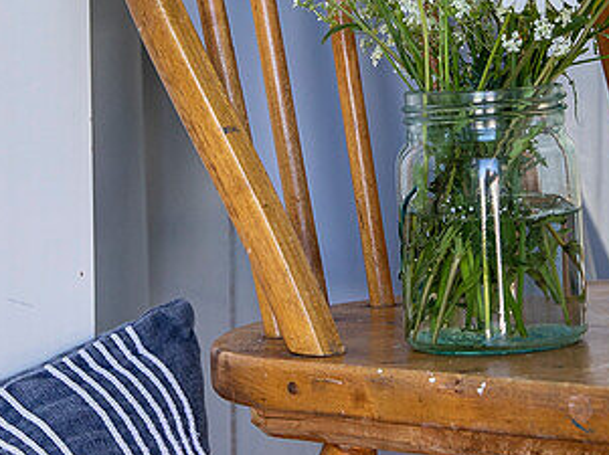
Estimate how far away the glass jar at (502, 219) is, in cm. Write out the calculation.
Opposite edges: (491, 89), (491, 354)
Physical span ≈ 15.0 cm
Span in the image = 354 − 89 = 265 px
Focal length ≈ 1970 px
Depth = focal length × physical span ÷ span in the image = 1970 × 15.0 ÷ 265 = 111.5 cm
